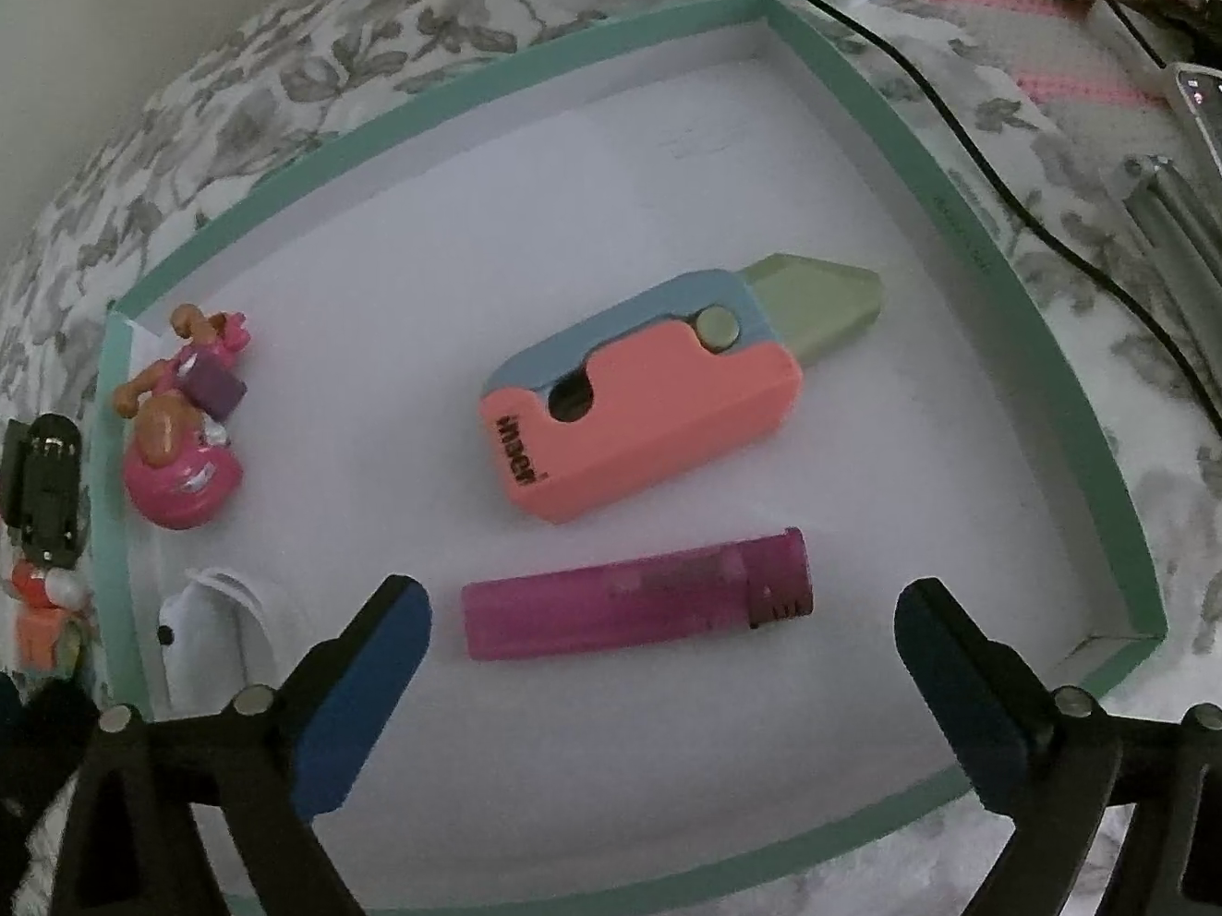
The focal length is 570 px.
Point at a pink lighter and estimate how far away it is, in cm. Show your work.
Position in the image: (639, 596)
Opposite edges: (629, 560), (644, 646)
Size in pixels = √((644 - 629)² + (646 - 560)²) = 87 px
Real size ≈ 2.0 cm
Depth = focal length · real size / size in pixels = 570 · 2.0 / 87 = 13.1 cm
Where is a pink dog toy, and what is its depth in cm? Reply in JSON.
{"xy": [182, 444], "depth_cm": 12.7}
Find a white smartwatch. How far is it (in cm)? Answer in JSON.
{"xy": [214, 624], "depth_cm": 13.0}
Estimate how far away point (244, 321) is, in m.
0.173
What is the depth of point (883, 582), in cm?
12.6
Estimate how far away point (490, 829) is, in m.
0.115
